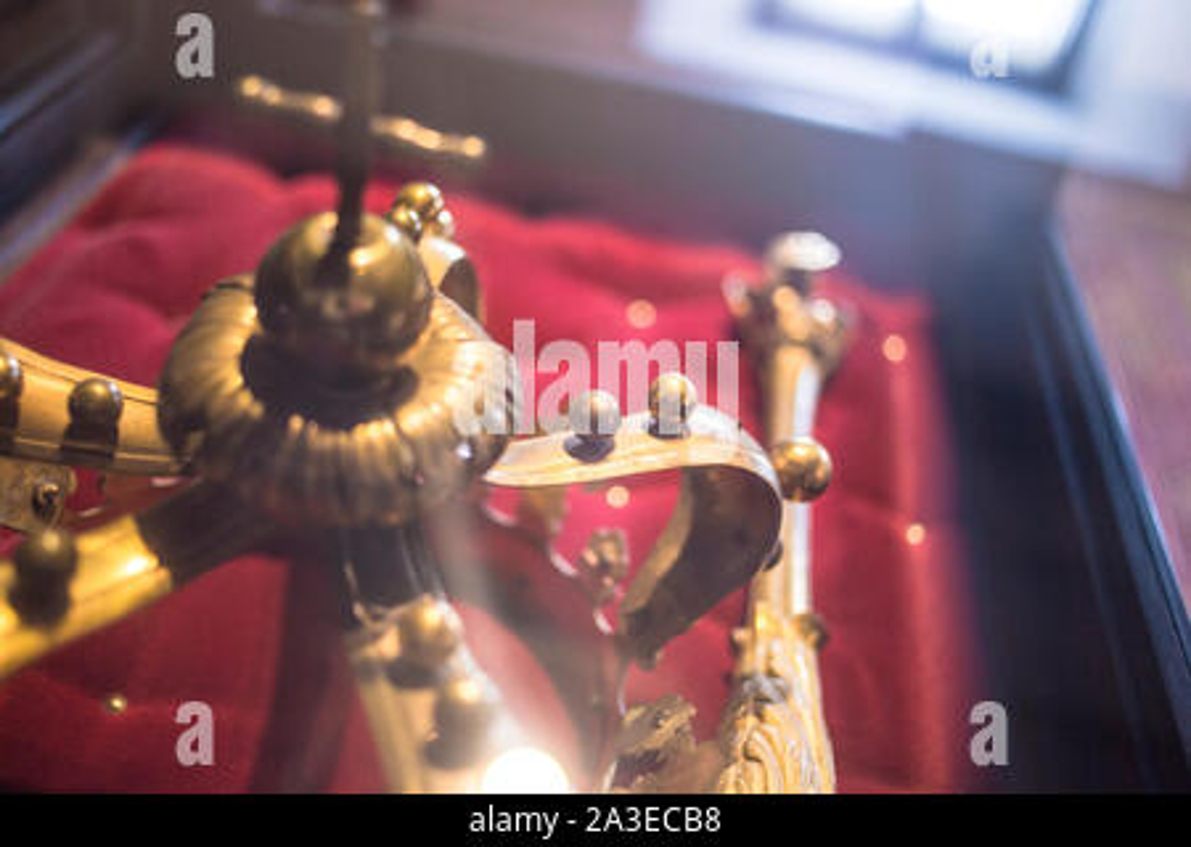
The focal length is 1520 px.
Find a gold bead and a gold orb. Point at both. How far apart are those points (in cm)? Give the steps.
Gold bead: pixel (43, 575), depth ≈ 27.4 cm
Gold orb: pixel (345, 295), depth ≈ 27.0 cm
Offset across the image ≈ 7.5 cm
Depth offset = 27.4 - 27.0 = 0.4 cm
Total distance = √(offset across the image² + depth offset²) = √(7.5² + 0.4²) = 7.5 cm
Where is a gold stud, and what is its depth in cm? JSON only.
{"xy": [427, 631], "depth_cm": 27.6}
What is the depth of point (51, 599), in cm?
27.8
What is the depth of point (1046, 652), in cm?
40.8
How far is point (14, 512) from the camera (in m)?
0.338
